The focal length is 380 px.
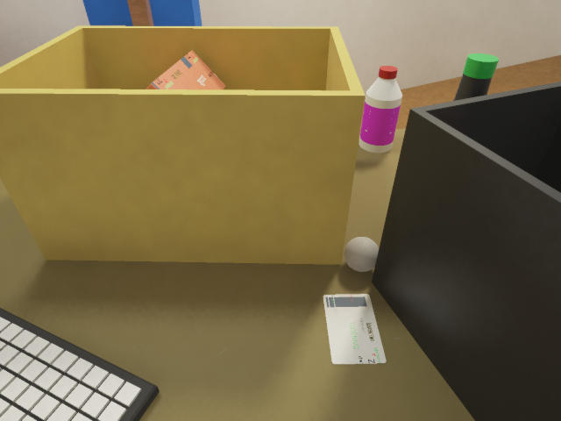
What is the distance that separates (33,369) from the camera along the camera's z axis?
1.150 feet

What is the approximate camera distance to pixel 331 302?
43.0cm

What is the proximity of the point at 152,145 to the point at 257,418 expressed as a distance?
275 mm

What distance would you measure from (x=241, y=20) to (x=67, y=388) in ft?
8.19

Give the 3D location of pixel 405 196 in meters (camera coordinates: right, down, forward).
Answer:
(0.117, -0.014, 0.351)

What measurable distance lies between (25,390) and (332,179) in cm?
34.9

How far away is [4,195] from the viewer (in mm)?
596

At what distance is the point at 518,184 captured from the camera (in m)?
0.24

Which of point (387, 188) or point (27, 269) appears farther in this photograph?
point (387, 188)

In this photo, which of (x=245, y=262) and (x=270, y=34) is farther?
(x=270, y=34)

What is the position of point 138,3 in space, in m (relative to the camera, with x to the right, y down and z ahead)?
(-0.430, -0.623, 1.135)

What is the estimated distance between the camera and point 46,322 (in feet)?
1.35

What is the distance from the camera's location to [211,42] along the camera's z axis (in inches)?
21.64

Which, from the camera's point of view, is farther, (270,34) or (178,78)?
(270,34)

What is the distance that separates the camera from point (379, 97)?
63.7 cm

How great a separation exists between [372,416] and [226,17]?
8.196 feet

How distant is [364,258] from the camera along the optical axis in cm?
44.0
